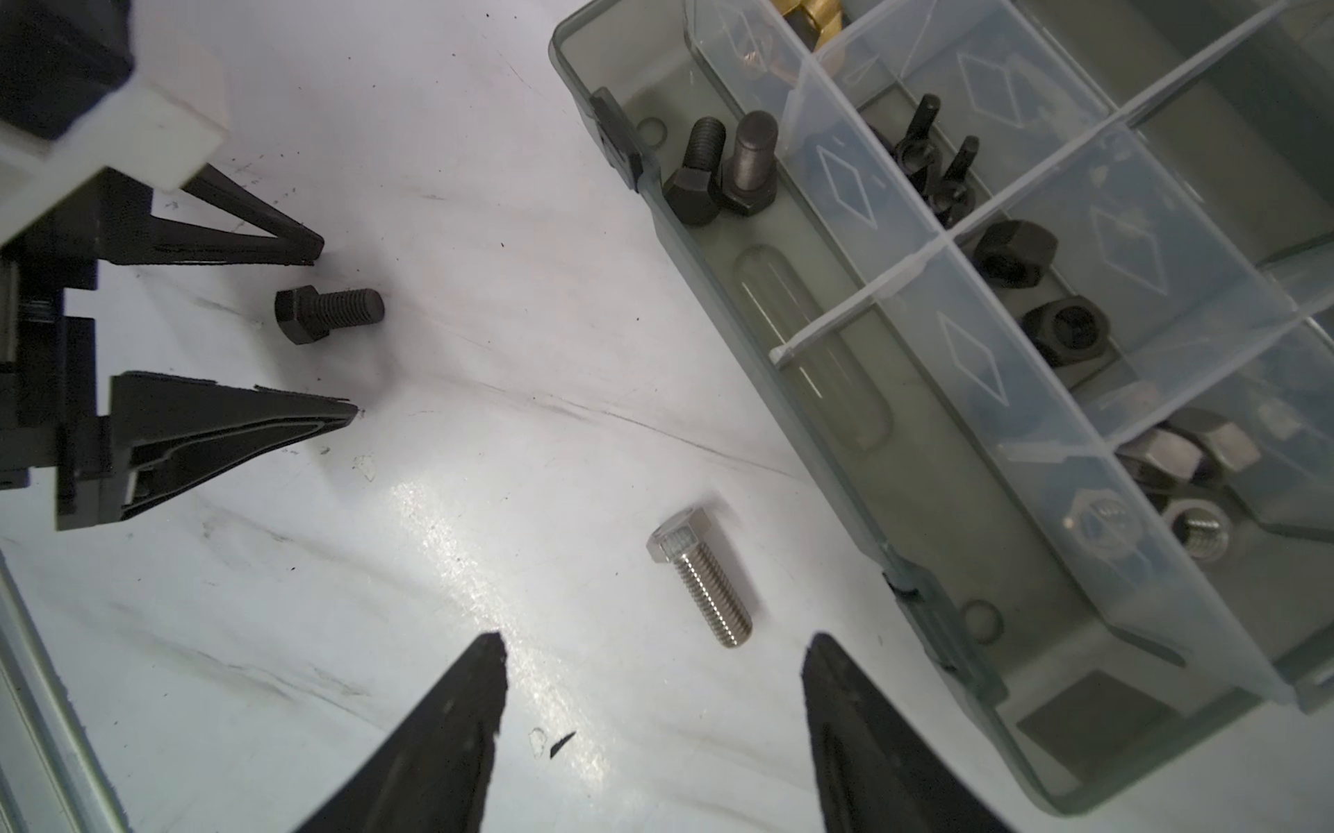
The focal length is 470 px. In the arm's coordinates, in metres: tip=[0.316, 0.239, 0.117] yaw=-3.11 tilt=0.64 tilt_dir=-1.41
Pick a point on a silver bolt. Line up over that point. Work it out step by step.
Silver bolt: at (703, 582)
Spot straight below the gripper: (678, 583)
Error right in the picture ≈ 0.010 m
Error up in the picture ≈ 0.001 m
Picture right, in the arm's axes = (cos(yaw), sin(yaw)) = (cos(-3.11), sin(-3.11)) = (-1.000, -0.032)
Picture up, in the arm's axes = (-sin(yaw), cos(yaw)) = (0.032, -1.000)
Move = error right × picture right + error up × picture up = 0.010 × (-1.000, -0.032) + 0.001 × (0.032, -1.000) = (-0.010, -0.001) m
New position = tip + move = (0.316, 0.239) + (-0.010, -0.001) = (0.306, 0.238) m
Distance to move = √((-0.010)² + (-0.001)²) = 0.010 m
Already lined up (within 0.02 m)? 0.010 < 0.02, so yes
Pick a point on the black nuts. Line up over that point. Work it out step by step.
Black nuts: at (1014, 253)
Spot straight below the gripper: (678, 583)
Error right in the picture ≈ 0.129 m
Error up in the picture ≈ 0.118 m
Picture right, in the arm's axes = (cos(yaw), sin(yaw)) = (cos(-3.11), sin(-3.11)) = (-1.000, -0.032)
Picture up, in the arm's axes = (-sin(yaw), cos(yaw)) = (0.032, -1.000)
Move = error right × picture right + error up × picture up = 0.129 × (-1.000, -0.032) + 0.118 × (0.032, -1.000) = (-0.125, -0.122) m
New position = tip + move = (0.316, 0.239) + (-0.125, -0.122) = (0.191, 0.117) m
Distance to move = √((-0.125)² + (-0.122)²) = 0.175 m
Already lined up (within 0.02 m)? 0.175 ≥ 0.02, so no
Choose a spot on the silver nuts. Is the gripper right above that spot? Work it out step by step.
Silver nuts: at (1189, 455)
Spot straight below the gripper: (678, 583)
Error right in the picture ≈ 0.176 m
Error up in the picture ≈ 0.046 m
Picture right, in the arm's axes = (cos(yaw), sin(yaw)) = (cos(-3.11), sin(-3.11)) = (-1.000, -0.032)
Picture up, in the arm's axes = (-sin(yaw), cos(yaw)) = (0.032, -1.000)
Move = error right × picture right + error up × picture up = 0.176 × (-1.000, -0.032) + 0.046 × (0.032, -1.000) = (-0.175, -0.052) m
New position = tip + move = (0.316, 0.239) + (-0.175, -0.052) = (0.141, 0.187) m
Distance to move = √((-0.175)² + (-0.052)²) = 0.183 m
Lined up (within 0.02 m)? 0.183 ≥ 0.02, so no
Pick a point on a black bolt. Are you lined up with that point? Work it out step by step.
Black bolt: at (326, 312)
Spot straight below the gripper: (678, 583)
Error right in the picture ≈ -0.160 m
Error up in the picture ≈ 0.107 m
Picture right, in the arm's axes = (cos(yaw), sin(yaw)) = (cos(-3.11), sin(-3.11)) = (-1.000, -0.032)
Picture up, in the arm's axes = (-sin(yaw), cos(yaw)) = (0.032, -1.000)
Move = error right × picture right + error up × picture up = -0.160 × (-1.000, -0.032) + 0.107 × (0.032, -1.000) = (0.163, -0.102) m
New position = tip + move = (0.316, 0.239) + (0.163, -0.102) = (0.479, 0.137) m
Distance to move = √(0.163² + (-0.102)²) = 0.192 m
Lined up (within 0.02 m)? 0.192 ≥ 0.02, so no
